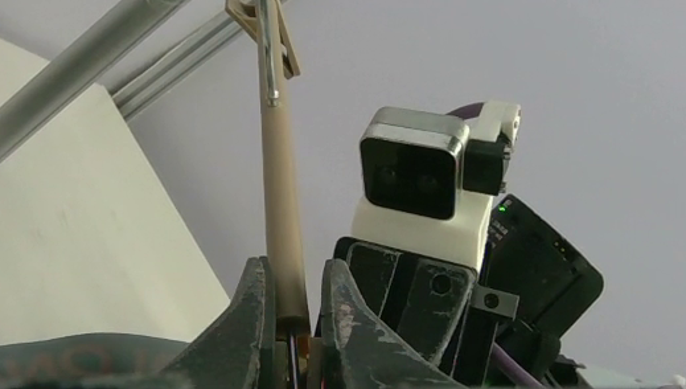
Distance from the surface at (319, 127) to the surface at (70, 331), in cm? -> The segment joining the surface at (70, 331) and the surface at (319, 127) has a length of 46.5cm.
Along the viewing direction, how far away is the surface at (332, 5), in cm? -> From where the picture was taken, the surface at (332, 5) is about 81.3cm away.
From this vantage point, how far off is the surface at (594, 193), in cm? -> The surface at (594, 193) is at a depth of 72.7cm.
